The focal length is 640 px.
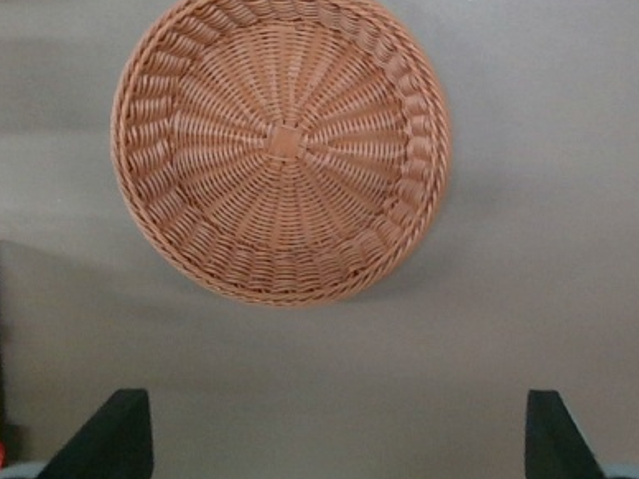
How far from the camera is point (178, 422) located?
0.708 meters

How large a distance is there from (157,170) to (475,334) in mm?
351

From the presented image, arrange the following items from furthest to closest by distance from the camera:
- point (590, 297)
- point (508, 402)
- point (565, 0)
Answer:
point (508, 402) → point (590, 297) → point (565, 0)

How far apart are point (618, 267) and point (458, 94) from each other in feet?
0.789

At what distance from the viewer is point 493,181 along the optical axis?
603 millimetres

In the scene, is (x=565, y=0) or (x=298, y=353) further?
(x=298, y=353)

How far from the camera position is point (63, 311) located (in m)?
0.680

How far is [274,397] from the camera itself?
691mm

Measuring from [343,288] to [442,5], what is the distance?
0.273 m

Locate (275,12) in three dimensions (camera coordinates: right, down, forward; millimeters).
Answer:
(-37, -198, 550)

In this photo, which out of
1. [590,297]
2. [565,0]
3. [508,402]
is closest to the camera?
[565,0]

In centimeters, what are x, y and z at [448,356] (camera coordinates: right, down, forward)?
(13.5, 12.1, 66.1)

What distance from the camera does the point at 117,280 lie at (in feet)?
2.181

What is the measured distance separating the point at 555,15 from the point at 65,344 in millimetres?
582

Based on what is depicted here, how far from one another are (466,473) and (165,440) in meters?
0.326

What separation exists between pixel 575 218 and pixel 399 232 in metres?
0.182

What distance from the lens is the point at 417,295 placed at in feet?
2.113

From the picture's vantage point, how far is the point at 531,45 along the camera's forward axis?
561 mm

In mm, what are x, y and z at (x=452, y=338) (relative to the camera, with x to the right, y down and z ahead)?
(137, 101, 655)

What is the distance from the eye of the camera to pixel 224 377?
68.8 cm

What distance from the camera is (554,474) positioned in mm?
121

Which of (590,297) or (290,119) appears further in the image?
(590,297)
